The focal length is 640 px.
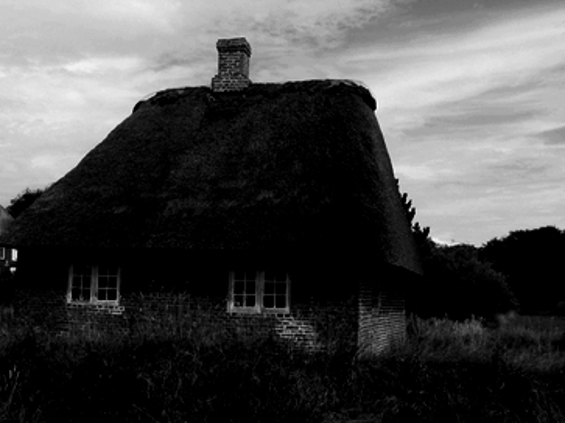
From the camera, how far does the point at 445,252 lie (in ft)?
70.3

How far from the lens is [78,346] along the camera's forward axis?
28.3 ft

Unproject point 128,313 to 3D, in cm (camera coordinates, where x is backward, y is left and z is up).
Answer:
(-1320, 323, -214)

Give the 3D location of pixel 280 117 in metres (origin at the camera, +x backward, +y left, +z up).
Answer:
(-15.19, 0.04, 2.23)

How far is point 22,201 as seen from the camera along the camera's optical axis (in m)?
53.4

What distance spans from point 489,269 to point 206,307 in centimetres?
1171

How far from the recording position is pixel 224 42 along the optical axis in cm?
1686

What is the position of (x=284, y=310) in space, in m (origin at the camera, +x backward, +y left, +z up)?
(-12.65, -0.03, -1.96)

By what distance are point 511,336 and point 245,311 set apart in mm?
6126

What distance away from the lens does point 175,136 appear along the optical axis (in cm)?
1532

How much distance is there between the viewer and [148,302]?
1316 cm

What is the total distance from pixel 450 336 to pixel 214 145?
22.1 feet

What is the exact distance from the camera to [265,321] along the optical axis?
12671 millimetres

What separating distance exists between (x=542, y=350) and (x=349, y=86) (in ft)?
24.8

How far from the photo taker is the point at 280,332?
1252 centimetres

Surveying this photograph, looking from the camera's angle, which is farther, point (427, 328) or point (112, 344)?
point (427, 328)

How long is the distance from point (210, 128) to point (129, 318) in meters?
5.06

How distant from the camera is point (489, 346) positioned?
1161 centimetres

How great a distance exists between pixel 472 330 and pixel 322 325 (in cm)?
416
